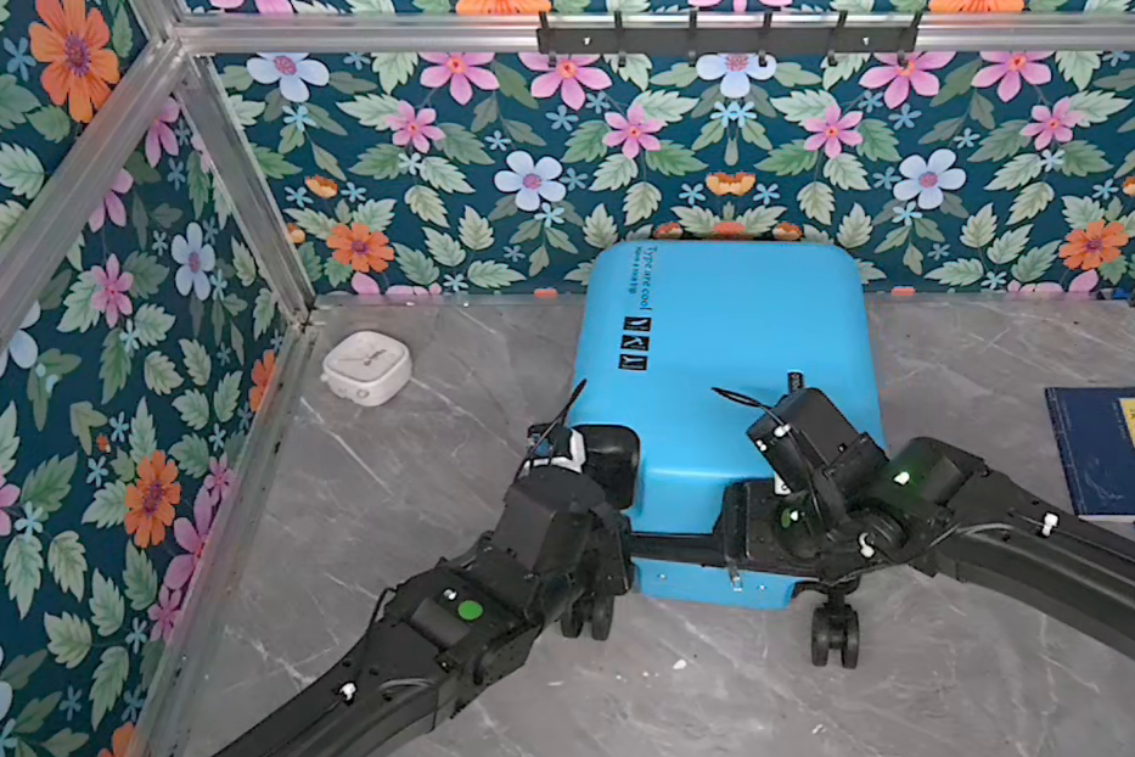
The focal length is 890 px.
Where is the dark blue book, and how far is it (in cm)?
(1121, 458), 105.3 cm
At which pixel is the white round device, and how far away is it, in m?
(367, 368), 1.102 m
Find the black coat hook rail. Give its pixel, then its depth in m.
(694, 40), 0.932 m
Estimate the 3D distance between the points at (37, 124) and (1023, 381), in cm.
108.9
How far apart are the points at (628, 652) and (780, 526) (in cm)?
28.2
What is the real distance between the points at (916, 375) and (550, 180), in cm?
52.8
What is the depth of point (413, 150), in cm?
107.6
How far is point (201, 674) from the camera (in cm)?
91.6
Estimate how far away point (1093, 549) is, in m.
0.52
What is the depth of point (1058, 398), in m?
1.10
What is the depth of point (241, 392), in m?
1.14
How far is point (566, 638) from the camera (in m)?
0.90
